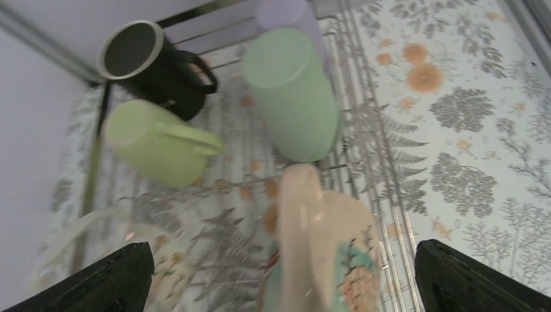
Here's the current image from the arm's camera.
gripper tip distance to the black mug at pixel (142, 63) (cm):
28.9
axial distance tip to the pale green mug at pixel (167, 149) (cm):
20.3
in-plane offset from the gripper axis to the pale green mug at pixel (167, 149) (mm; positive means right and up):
(-122, -50)
